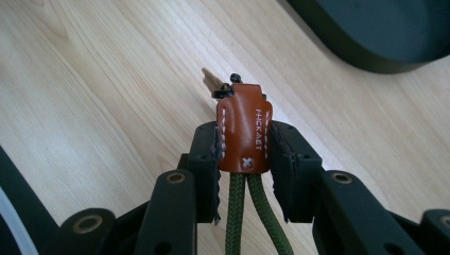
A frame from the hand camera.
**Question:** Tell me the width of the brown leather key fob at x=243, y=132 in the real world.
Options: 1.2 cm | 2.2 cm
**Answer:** 2.2 cm

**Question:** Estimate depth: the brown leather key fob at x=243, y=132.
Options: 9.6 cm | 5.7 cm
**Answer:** 9.6 cm

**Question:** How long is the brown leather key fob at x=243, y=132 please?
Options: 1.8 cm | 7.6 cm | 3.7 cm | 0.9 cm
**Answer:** 3.7 cm

